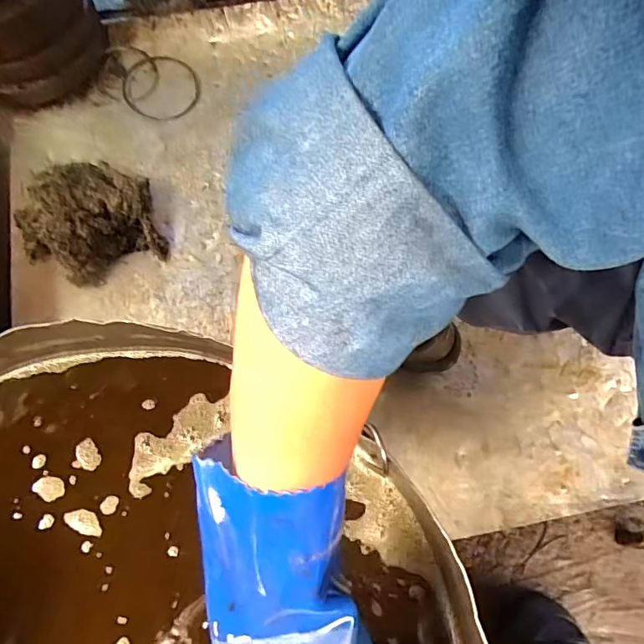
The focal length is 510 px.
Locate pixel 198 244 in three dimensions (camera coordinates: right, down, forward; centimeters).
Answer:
(-19.8, -12.4, 81.5)

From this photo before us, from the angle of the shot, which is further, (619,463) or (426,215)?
(619,463)

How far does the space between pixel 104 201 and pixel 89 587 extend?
591 mm

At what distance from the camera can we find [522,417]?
0.725m

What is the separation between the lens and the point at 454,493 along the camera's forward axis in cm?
68.7

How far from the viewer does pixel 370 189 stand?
14.6 cm

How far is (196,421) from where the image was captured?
45.5 cm

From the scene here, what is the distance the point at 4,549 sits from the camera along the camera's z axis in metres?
0.414

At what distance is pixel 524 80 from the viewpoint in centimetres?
13.2

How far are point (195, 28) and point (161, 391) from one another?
0.751 m

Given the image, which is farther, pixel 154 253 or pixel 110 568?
pixel 154 253

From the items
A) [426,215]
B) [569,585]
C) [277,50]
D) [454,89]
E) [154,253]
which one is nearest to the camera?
[454,89]

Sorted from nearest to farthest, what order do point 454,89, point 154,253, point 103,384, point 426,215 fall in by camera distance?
point 454,89, point 426,215, point 103,384, point 154,253

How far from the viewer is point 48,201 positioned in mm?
794

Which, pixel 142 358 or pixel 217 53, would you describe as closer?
pixel 142 358

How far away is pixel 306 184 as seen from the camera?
5.99 inches

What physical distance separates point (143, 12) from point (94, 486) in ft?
3.000

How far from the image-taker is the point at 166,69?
2.986 ft

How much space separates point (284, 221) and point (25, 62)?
91.0cm

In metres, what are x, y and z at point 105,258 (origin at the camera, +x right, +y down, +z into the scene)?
(-0.336, -0.099, 0.788)

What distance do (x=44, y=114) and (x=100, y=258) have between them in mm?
310

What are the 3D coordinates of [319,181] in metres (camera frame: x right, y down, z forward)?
(-0.001, -0.041, 0.150)
